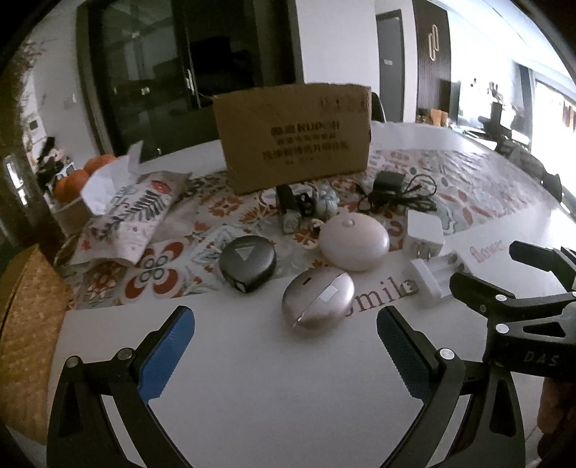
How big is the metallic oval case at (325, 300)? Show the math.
Real span ≈ 5.2 cm
Opposite edges: (282, 300), (352, 300)
Span in pixels = 352 − 282 = 70 px
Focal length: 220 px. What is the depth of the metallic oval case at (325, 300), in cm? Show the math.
Depth = focal length × real span ÷ span in pixels = 220 × 5.2 ÷ 70 = 16.3 cm
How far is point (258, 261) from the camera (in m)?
0.191
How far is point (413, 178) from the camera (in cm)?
33.1
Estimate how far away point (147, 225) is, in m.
0.246
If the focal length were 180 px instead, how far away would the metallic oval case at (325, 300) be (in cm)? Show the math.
Depth = focal length × real span ÷ span in pixels = 180 × 5.2 ÷ 70 = 13.4 cm
